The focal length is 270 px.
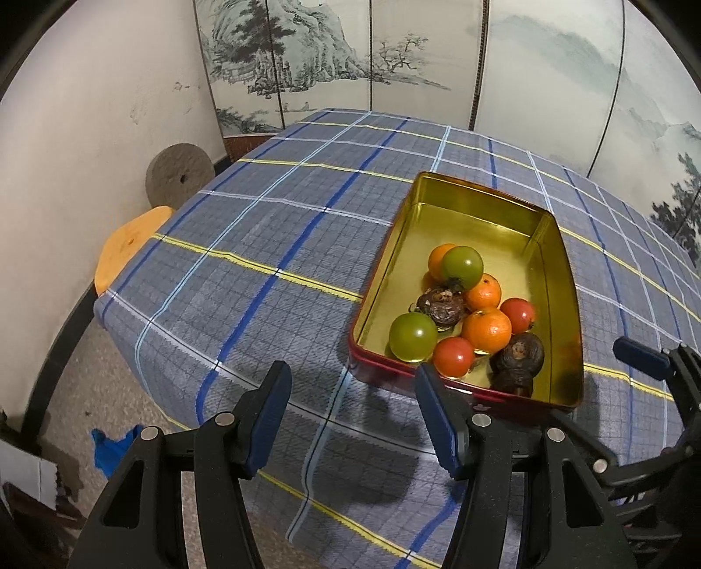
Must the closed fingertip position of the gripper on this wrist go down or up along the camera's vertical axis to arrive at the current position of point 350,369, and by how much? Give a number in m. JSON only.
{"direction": "down", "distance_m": 0.021}

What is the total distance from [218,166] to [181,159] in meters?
0.36

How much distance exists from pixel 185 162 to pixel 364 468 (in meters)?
1.66

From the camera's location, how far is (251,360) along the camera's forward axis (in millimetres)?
205

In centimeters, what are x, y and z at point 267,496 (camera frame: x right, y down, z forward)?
(-7.0, 16.6, 16.9)

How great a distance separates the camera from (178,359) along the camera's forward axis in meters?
0.20

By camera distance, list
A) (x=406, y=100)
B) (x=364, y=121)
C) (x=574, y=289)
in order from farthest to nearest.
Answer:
(x=406, y=100) → (x=364, y=121) → (x=574, y=289)

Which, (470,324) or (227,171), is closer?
(470,324)

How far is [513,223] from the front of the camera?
0.925 ft

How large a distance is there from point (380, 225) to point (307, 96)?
118.8 cm

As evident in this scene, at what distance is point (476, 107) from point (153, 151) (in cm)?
156.3

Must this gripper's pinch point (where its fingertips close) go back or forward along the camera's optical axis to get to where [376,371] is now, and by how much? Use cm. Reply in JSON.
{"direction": "forward", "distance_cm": 3.4}

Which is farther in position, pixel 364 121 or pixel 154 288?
pixel 364 121

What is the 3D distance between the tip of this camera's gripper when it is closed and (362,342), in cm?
7.9

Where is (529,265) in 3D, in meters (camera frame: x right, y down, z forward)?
(0.204, -0.035, 0.258)

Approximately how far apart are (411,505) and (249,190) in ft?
1.38

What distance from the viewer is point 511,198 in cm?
25.9

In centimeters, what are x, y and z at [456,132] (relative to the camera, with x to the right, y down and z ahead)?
(24.5, -38.0, 50.6)

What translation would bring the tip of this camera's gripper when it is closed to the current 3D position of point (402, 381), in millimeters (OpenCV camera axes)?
(33, 20, 33)

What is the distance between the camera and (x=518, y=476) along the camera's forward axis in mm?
136

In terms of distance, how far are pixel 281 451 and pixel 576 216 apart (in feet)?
1.73

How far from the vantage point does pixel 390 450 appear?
0.16m

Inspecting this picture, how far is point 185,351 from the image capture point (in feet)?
0.68

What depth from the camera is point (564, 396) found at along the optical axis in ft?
0.49

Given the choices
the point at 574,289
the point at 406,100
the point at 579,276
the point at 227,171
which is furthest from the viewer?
the point at 406,100

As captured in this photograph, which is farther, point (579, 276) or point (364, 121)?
point (364, 121)

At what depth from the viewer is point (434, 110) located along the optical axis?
80.5 cm
